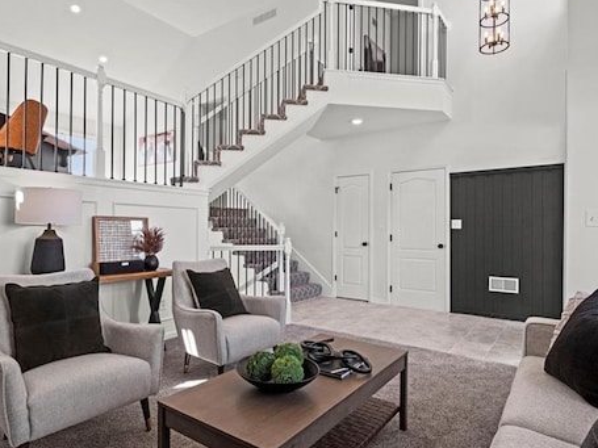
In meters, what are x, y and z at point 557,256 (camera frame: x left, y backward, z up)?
(-3.03, -4.61, -0.38)

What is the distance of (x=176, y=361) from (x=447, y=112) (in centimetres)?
442

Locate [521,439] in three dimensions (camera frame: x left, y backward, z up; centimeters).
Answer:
(-76, -136, -74)

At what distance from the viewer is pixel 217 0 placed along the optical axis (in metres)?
6.91

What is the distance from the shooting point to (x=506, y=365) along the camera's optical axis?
10.6ft

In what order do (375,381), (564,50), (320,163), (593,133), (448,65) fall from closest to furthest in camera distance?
(375,381)
(593,133)
(564,50)
(448,65)
(320,163)

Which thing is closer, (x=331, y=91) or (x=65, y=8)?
(x=331, y=91)

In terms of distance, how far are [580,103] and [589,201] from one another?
0.81 m

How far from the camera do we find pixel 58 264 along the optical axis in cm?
296

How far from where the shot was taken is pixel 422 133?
5687mm

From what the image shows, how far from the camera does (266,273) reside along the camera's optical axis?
5.60 metres

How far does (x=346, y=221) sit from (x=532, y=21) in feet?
11.9

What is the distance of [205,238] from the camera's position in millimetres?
4592

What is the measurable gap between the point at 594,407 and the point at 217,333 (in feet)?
6.95

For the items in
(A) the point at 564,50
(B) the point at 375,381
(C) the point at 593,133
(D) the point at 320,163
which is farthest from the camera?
(D) the point at 320,163

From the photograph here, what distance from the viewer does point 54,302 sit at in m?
2.22

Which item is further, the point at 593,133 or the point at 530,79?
the point at 530,79

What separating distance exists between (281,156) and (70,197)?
4.67 meters

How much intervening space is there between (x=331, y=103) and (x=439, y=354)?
9.93 feet

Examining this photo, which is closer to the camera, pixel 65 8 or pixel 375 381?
pixel 375 381

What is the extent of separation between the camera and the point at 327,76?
4823mm

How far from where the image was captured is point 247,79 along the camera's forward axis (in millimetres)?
6963

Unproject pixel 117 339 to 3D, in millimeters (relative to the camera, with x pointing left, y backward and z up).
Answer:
(1073, -2387, -685)
